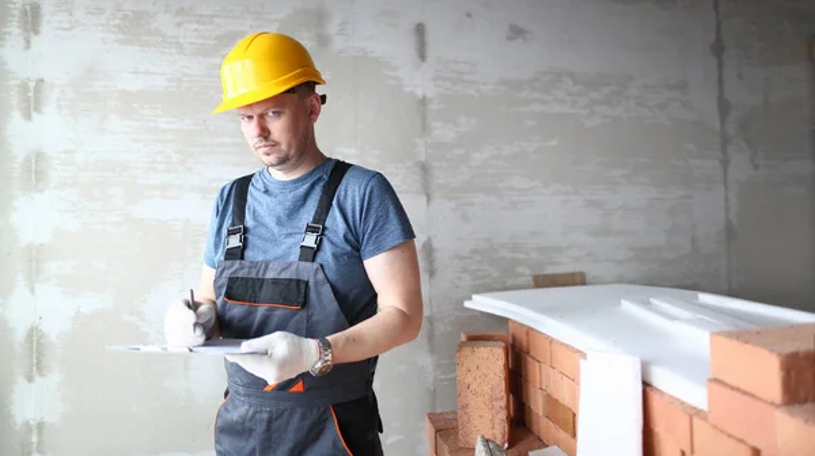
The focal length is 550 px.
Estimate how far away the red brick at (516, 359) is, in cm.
223.0
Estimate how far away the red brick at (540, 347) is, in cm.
199.5
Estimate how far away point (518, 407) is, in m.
2.221
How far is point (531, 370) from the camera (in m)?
2.084
